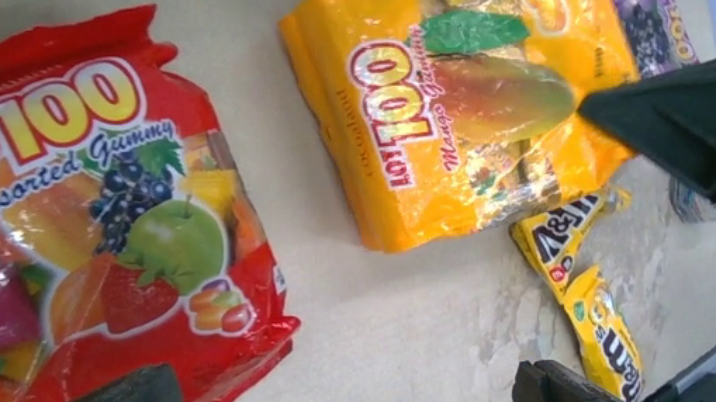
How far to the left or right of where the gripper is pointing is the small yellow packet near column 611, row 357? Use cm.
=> 18 cm to the right
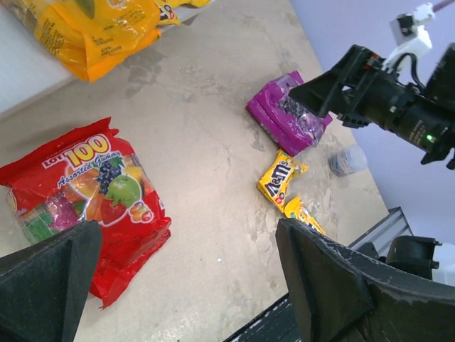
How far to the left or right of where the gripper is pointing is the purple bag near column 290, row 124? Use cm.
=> 16 cm to the right
